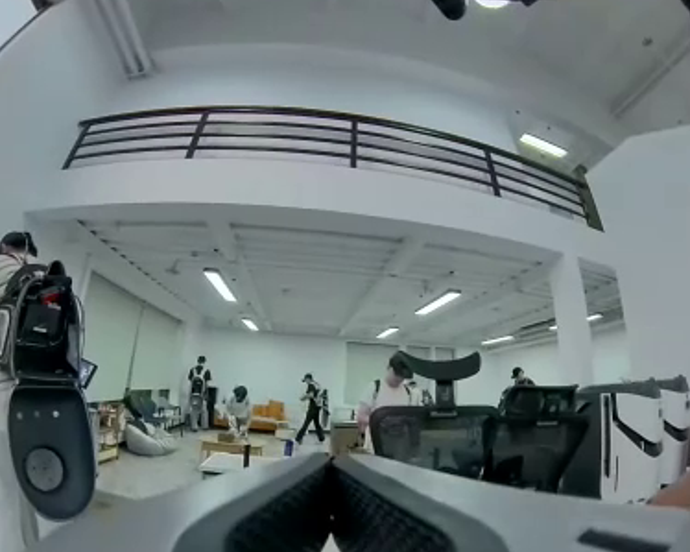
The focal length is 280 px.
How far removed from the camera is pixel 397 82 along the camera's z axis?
130.30 inches

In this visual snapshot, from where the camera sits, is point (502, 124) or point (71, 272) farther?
point (502, 124)

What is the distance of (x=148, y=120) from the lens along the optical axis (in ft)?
8.049

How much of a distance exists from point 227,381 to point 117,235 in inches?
161.87

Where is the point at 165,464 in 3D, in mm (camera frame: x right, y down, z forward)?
(-2537, 2574, 2891)

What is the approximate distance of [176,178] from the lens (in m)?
2.025

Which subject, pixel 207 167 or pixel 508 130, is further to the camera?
pixel 508 130

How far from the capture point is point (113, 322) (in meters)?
3.372

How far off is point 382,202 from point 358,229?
0.322m

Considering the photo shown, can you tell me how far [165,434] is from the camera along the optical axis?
12.130 feet

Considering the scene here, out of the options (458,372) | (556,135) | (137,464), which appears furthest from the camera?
(556,135)

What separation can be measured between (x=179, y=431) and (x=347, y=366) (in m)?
4.028

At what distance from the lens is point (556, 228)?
2.499 meters

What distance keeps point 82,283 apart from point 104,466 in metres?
2.326

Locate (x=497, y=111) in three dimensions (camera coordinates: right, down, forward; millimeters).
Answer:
(2138, -2376, 3520)

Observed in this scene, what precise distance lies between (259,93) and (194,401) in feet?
19.184

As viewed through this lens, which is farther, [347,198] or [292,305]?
[292,305]

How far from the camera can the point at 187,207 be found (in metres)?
2.054

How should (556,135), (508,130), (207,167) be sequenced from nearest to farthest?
1. (207,167)
2. (508,130)
3. (556,135)

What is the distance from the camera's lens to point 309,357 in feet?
20.109

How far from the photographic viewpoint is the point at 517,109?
3665 mm

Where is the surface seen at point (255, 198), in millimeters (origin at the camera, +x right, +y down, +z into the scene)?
(-672, -603, 2062)

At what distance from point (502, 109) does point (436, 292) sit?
2.895m
